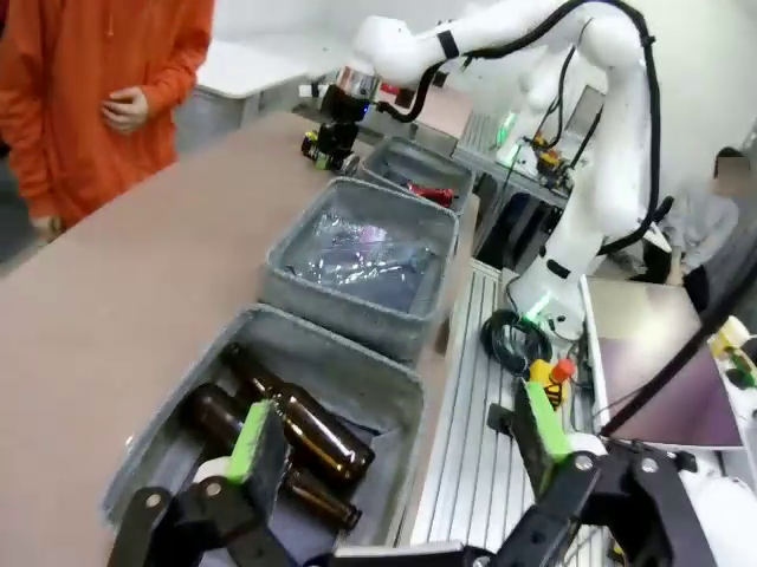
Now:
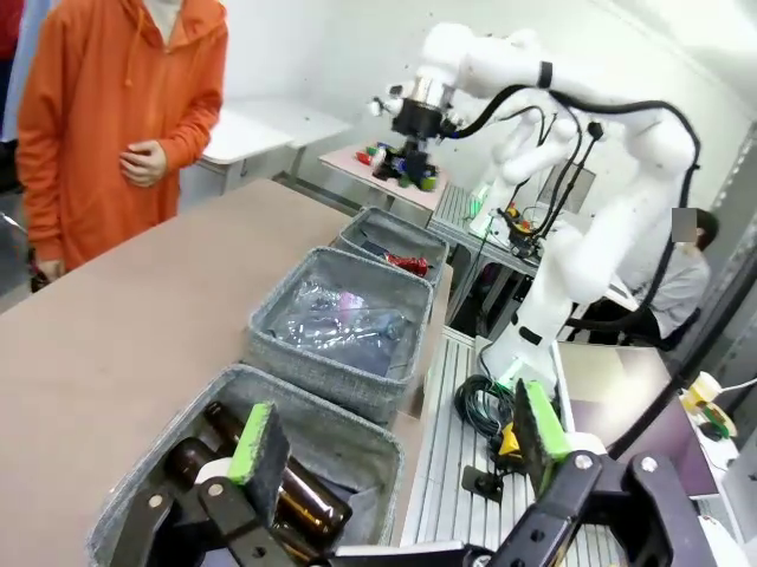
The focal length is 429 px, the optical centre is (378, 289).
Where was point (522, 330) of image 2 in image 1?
[550, 263]
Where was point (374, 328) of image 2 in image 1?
[397, 262]
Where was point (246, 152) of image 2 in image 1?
[261, 86]
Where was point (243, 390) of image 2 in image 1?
[261, 330]
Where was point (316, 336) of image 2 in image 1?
[337, 270]
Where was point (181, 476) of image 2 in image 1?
[198, 425]
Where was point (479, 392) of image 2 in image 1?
[506, 327]
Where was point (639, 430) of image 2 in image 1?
[668, 376]
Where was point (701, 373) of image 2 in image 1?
[730, 318]
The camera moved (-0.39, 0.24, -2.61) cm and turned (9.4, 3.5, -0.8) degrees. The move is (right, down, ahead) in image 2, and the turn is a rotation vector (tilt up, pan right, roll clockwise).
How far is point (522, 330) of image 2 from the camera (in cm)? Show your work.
In image 1: (550, 263)
Lens distortion: too large to triangulate
Depth by eye ≈ 94.9 cm
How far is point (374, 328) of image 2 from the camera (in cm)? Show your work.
In image 1: (397, 262)
Lens distortion: small
Without the rotation = (397, 262) rotated by (-9.4, -3.5, 0.8) degrees = (371, 333)
Shift in y = 333 - 328 = 5 px, too small to triangulate
Depth by eye ≈ 71.4 cm
